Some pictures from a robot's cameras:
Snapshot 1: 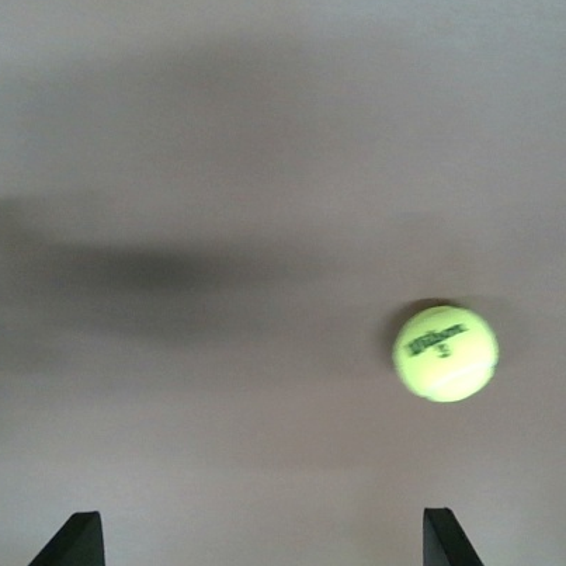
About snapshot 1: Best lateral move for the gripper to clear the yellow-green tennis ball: left.
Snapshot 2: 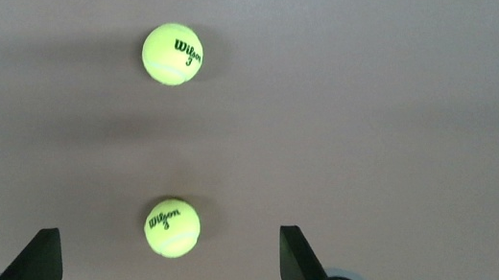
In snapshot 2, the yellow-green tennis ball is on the left.
